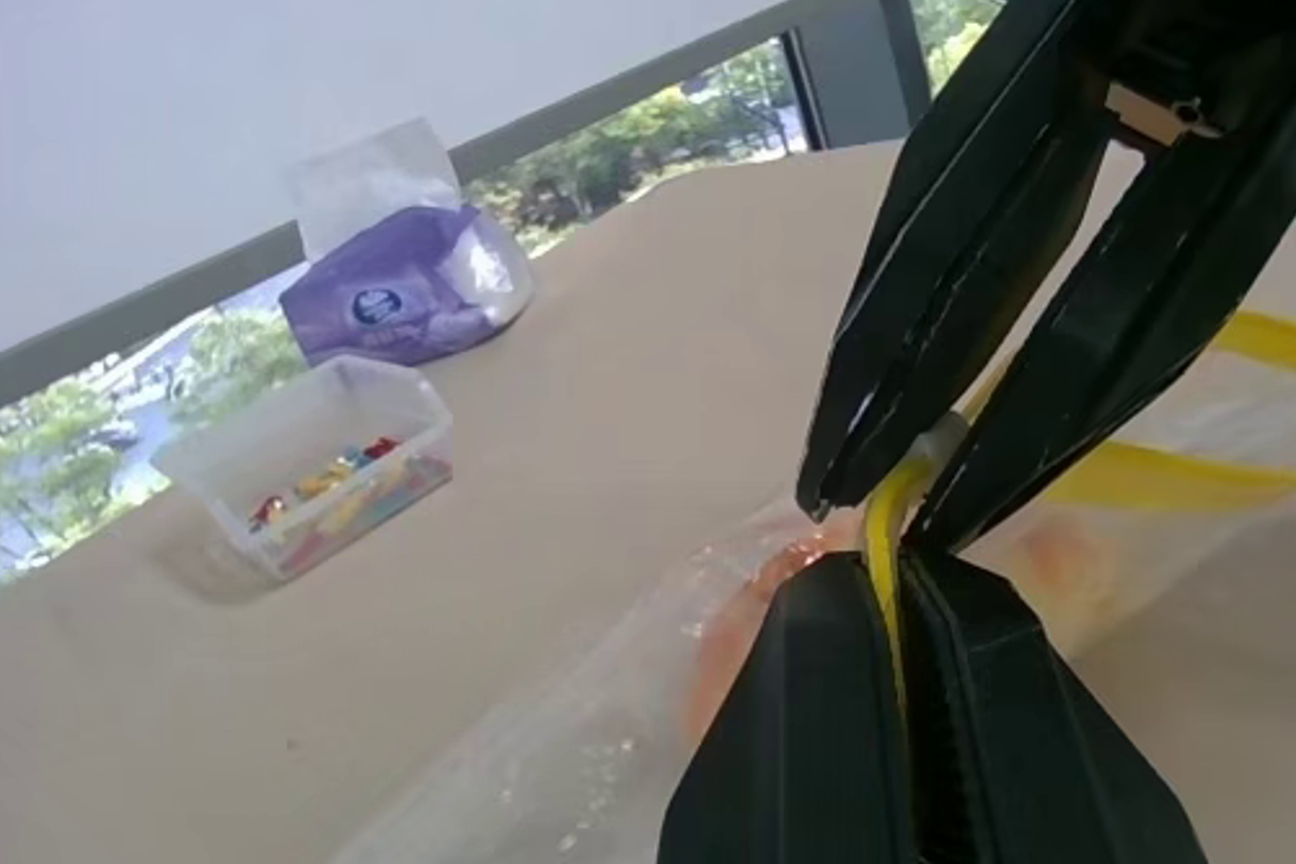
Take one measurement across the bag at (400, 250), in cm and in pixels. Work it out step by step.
Physical span ~ 10.9 cm
Endpoints: (281, 298), (487, 215)
Span in pixels = sqrt((487 - 281)**2 + (298 - 215)**2) = 222 px
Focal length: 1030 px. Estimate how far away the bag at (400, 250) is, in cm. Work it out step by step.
Distance from the camera = focal length * physical span / span in pixels = 1030 * 10.9 / 222 = 50.6 cm
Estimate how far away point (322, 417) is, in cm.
43.5
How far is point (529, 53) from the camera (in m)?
0.86
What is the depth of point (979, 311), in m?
0.11
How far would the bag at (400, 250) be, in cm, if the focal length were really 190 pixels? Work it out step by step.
Distance from the camera = focal length * physical span / span in pixels = 190 * 10.9 / 222 = 9.3 cm
